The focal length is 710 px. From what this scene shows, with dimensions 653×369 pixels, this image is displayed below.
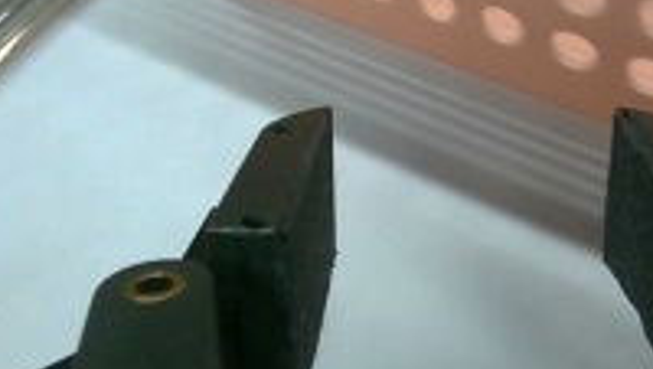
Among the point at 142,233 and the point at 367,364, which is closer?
the point at 367,364

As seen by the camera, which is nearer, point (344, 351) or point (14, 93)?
point (344, 351)

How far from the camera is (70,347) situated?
0.466 ft

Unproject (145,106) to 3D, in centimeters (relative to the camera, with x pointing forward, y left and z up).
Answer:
(17.1, 4.2, 1.9)

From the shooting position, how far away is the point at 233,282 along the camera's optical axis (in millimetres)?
71

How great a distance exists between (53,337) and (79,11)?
9.0cm

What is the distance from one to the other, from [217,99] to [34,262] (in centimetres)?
5.1

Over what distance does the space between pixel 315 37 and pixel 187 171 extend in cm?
4.4

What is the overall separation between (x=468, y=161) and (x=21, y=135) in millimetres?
104

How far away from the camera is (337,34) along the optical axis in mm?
171

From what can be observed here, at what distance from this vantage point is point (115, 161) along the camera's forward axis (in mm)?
164

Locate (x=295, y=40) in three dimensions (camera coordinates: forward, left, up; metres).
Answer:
(0.173, 0.007, 0.035)

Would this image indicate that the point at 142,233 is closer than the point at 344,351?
No

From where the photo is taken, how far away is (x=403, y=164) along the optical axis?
0.148 meters

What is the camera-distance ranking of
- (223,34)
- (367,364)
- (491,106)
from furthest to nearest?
(223,34)
(491,106)
(367,364)

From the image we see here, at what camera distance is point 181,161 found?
6.31 inches

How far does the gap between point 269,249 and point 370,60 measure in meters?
0.103

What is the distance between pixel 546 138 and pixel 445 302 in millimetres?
41

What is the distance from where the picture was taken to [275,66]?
170 millimetres

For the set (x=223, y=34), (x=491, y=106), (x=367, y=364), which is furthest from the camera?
(x=223, y=34)

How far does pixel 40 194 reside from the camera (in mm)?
164

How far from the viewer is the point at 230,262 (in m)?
0.070

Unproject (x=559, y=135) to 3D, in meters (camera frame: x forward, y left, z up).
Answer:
(0.144, -0.049, 0.010)
